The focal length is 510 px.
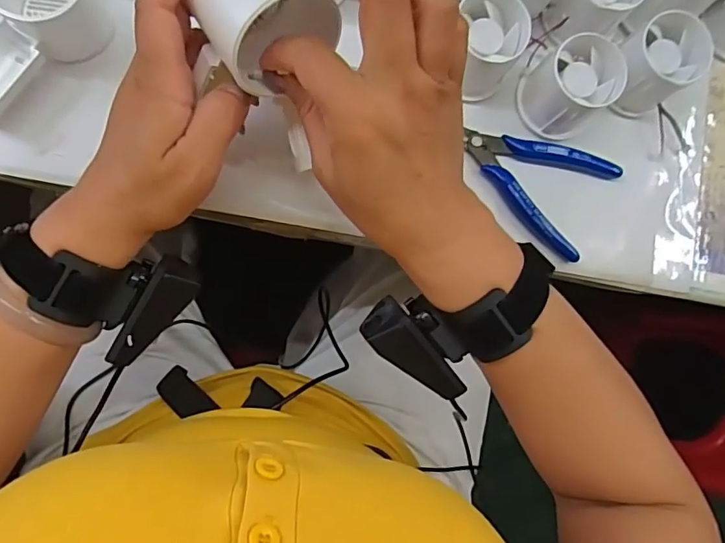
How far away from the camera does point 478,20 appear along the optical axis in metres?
0.34

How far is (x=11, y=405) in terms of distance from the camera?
0.27 m

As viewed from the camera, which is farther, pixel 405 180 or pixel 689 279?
pixel 689 279

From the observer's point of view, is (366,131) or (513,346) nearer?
(366,131)

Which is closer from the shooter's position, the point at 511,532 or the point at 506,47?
the point at 506,47

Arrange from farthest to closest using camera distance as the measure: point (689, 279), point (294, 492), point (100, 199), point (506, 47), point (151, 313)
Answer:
point (689, 279) → point (506, 47) → point (151, 313) → point (100, 199) → point (294, 492)

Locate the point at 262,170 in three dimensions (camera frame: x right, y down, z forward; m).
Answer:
(-0.069, -0.070, 0.350)

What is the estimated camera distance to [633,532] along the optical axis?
264mm

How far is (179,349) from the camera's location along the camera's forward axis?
51.4cm

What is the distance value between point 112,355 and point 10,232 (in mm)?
88

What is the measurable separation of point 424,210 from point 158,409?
274 millimetres

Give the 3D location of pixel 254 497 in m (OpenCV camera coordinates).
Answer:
(-0.044, 0.093, 0.209)

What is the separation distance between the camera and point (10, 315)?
0.26 m

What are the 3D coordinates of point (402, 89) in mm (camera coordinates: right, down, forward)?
(17, -79, 221)

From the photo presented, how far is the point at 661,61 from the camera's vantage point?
0.35 m

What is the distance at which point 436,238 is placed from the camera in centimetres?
25.0

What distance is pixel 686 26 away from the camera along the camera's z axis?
1.141 feet

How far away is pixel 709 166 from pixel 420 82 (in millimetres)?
295

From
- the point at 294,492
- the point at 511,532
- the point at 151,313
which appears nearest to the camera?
the point at 294,492

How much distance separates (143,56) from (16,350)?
0.16m

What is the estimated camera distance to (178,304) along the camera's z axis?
1.015ft

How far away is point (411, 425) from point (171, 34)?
1.207 ft

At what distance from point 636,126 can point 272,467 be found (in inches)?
13.86
